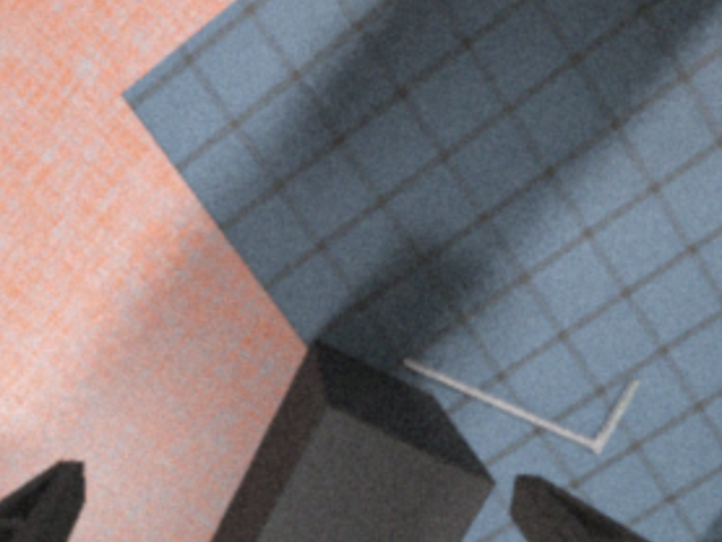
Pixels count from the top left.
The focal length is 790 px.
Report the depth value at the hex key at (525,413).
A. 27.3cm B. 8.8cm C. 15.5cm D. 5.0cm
A
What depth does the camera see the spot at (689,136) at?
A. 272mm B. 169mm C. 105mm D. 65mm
A
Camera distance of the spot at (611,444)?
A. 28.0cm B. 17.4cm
A
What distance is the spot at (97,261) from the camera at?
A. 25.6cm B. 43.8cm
A
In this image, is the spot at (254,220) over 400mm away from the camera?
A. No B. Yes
A
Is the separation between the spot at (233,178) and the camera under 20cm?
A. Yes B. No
B
